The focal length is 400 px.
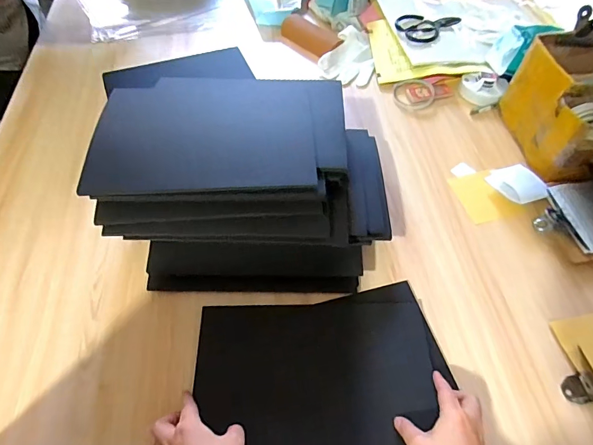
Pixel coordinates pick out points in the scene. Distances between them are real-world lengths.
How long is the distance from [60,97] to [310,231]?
611 mm

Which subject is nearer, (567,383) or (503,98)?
(567,383)

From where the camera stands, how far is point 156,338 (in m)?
0.53

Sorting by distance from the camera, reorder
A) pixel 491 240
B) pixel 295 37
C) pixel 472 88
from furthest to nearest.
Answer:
1. pixel 295 37
2. pixel 472 88
3. pixel 491 240

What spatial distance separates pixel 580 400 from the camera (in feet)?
1.64

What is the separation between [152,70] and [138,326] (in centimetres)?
59.6

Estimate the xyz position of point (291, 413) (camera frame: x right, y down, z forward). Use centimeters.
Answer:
(-0.6, 23.0, 48.2)

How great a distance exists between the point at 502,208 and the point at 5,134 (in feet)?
2.95

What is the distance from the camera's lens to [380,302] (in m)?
0.57

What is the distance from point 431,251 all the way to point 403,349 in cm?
17.3

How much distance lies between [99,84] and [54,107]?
0.10 meters

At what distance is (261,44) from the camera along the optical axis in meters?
0.96

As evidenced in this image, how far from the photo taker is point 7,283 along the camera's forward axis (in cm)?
57.1

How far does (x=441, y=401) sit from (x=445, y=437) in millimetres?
46

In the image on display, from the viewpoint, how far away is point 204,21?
1009 mm

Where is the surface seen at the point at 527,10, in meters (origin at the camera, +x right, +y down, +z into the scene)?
(0.602, -0.551, 1.044)

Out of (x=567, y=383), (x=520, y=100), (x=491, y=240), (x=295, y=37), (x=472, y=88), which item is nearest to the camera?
(x=567, y=383)

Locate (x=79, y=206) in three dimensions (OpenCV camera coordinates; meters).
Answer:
(-0.348, -0.025, 0.642)

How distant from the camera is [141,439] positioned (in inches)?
18.16

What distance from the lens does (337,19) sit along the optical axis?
993mm

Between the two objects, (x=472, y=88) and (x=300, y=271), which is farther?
(x=472, y=88)

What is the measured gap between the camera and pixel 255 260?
0.57 m
